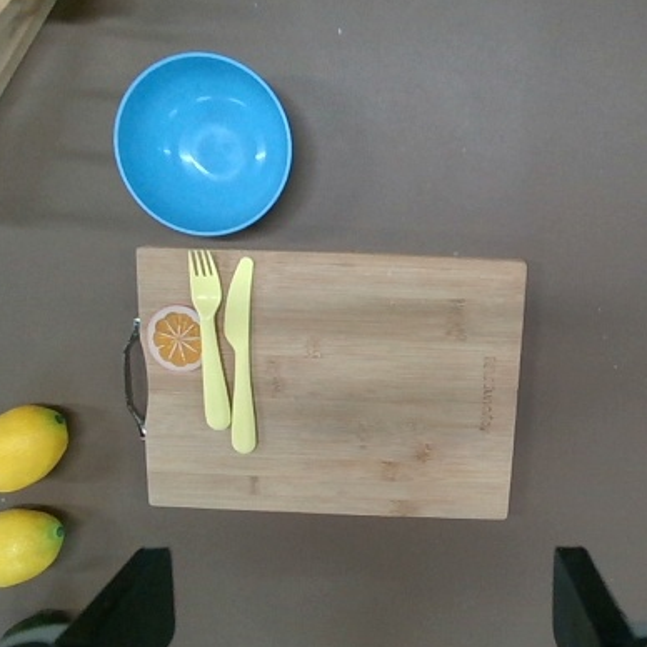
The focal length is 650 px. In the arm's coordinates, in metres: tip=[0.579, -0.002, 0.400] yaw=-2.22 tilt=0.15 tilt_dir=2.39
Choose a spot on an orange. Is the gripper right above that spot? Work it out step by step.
Orange: pixel (172, 342)
Spot straight below the gripper: (400, 283)
Gap right in the picture ≈ -0.196 m
Gap up in the picture ≈ -0.047 m
Picture right, in the arm's axes = (cos(yaw), sin(yaw)) = (cos(-2.22), sin(-2.22)) = (-0.605, -0.797)
Picture up, in the arm's axes = (-sin(yaw), cos(yaw)) = (0.797, -0.605)
Move = gap right × picture right + gap up × picture up = -0.196 × (-0.605, -0.797) + (-0.047) × (0.797, -0.605) = (0.081, 0.185) m
New position = tip + move = (0.579, -0.002) + (0.081, 0.185) = (0.660, 0.183) m
Distance to move = √(0.081² + 0.185²) = 0.202 m
Lined up (within 0.02 m)? 0.202 ≥ 0.02, so no
